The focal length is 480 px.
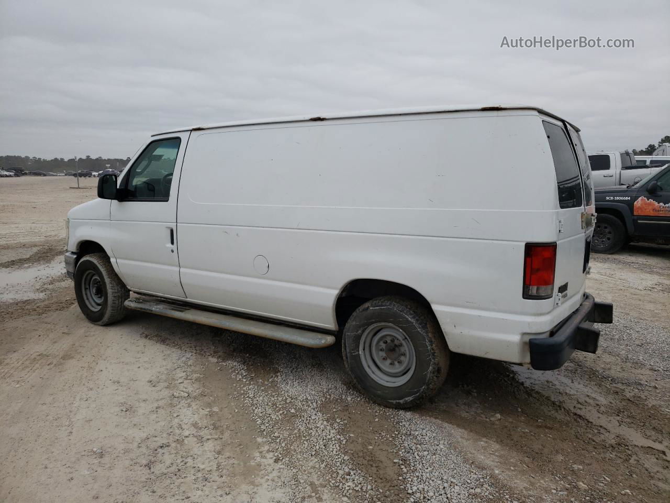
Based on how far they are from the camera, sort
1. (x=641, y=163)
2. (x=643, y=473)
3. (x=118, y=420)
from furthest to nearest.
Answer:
(x=641, y=163)
(x=118, y=420)
(x=643, y=473)

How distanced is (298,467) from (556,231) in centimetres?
213

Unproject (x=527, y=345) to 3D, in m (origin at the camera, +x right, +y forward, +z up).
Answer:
(1.21, 3.00, -0.59)

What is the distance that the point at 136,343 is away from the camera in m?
5.00

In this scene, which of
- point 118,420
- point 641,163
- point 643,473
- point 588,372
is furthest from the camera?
point 641,163

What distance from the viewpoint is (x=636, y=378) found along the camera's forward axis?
414cm

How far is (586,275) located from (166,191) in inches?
155

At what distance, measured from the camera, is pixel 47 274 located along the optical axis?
7.98 meters

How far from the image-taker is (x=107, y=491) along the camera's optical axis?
2689mm

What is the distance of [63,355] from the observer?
4.66 metres

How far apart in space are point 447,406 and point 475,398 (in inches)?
10.7

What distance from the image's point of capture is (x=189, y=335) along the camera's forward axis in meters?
5.27

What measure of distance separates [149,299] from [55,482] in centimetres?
260

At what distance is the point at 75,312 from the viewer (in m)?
6.08

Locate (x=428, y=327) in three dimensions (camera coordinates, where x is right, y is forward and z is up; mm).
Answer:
(653, 3326, -529)

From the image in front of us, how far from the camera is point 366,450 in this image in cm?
306

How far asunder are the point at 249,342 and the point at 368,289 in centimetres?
182

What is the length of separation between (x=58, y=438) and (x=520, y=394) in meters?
3.41

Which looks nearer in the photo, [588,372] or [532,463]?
[532,463]

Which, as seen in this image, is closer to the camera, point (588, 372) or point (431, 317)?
point (431, 317)

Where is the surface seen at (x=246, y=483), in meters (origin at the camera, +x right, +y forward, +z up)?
(-0.51, 2.76, -1.34)

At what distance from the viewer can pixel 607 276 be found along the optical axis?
7887 mm

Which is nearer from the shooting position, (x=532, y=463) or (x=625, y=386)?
(x=532, y=463)
